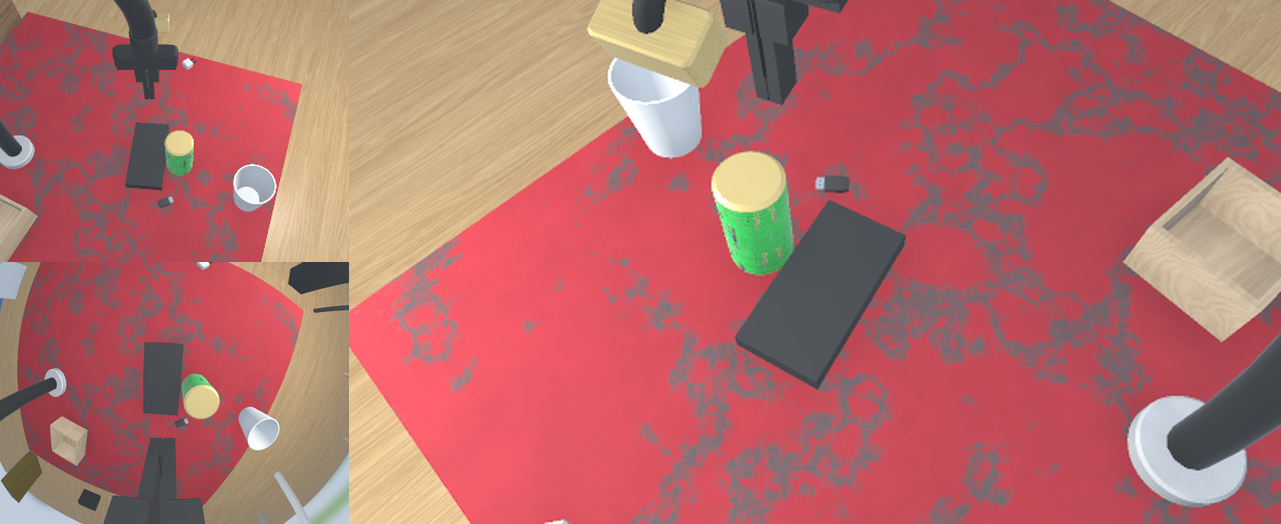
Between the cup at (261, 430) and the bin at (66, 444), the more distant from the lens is the bin.
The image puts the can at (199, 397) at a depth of 26cm.
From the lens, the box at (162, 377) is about 35cm away.
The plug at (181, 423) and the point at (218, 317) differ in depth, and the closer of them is the point at (218, 317).
